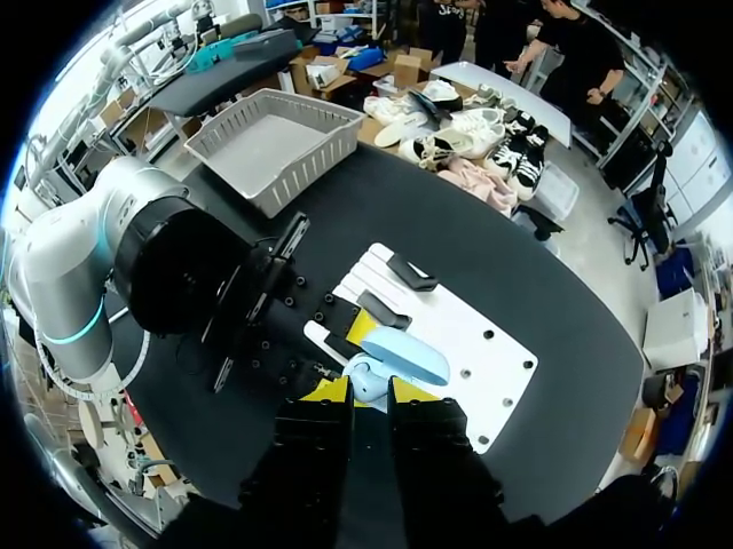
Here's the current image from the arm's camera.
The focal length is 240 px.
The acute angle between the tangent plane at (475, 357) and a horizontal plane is 0 degrees.
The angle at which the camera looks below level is 69 degrees.
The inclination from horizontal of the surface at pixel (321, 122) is 82 degrees.
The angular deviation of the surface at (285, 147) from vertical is 89 degrees.
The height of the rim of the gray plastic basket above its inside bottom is 3.1 inches.
